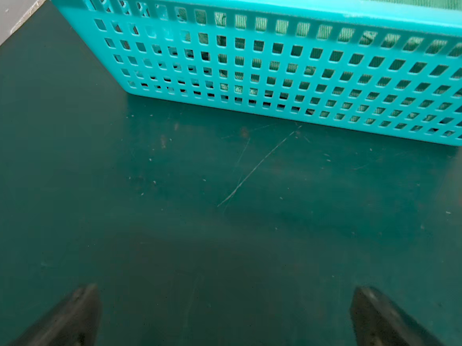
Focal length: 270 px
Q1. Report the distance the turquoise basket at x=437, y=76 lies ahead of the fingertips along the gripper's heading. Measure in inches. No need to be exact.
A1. 3 inches.

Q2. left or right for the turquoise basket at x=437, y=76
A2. Right.

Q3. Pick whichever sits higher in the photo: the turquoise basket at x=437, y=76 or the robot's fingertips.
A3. The turquoise basket at x=437, y=76.

